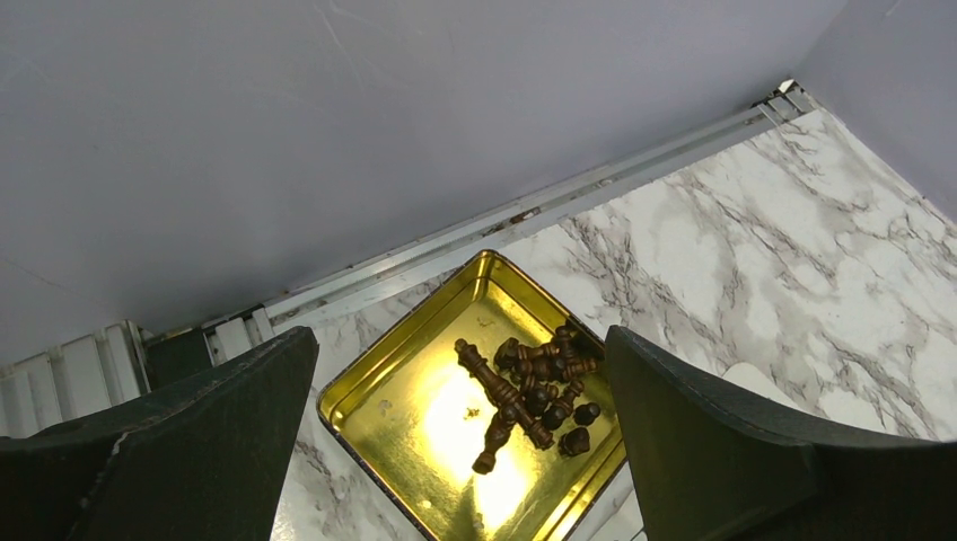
The gold tin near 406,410 — how far ahead of the fingertips along the approach axis? [mm] No need to be exact.
74
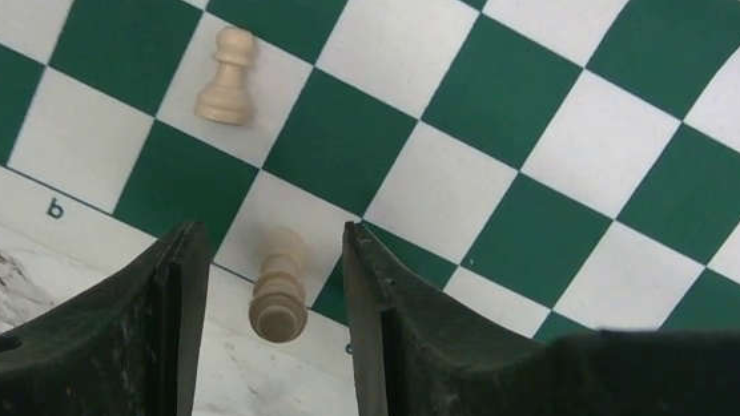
The green-and-white checkered board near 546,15 — how far ahead of the fingertips along the approach axis? [mm] No need to be exact.
63
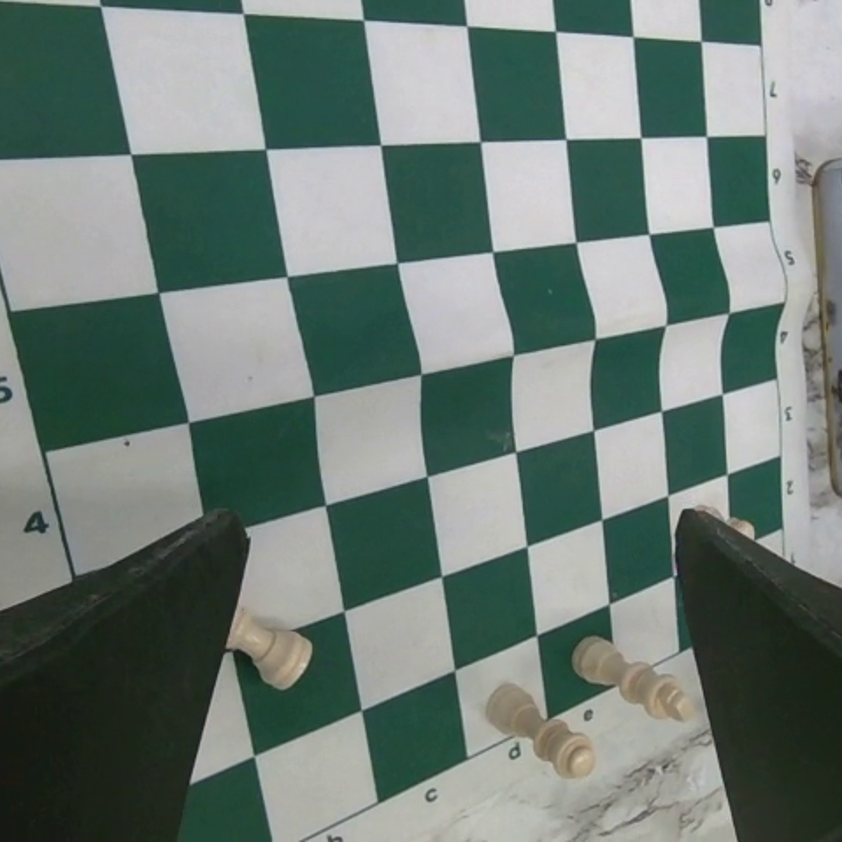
The board near 349,258 — how far ahead of the fingertips along the approach axis? [mm] No need to be exact.
113
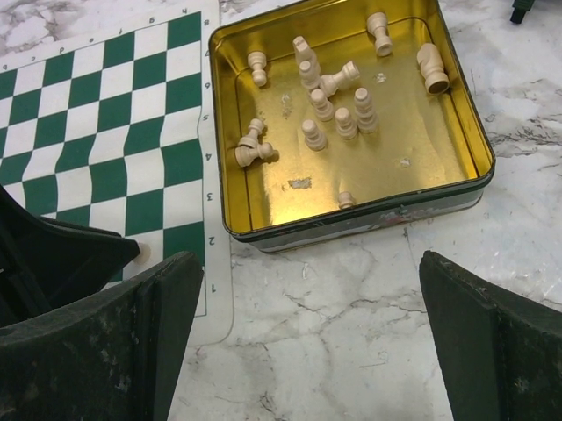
The board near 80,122 — how far ahead of the fingertips along the approach axis? [mm] No need to be exact.
226
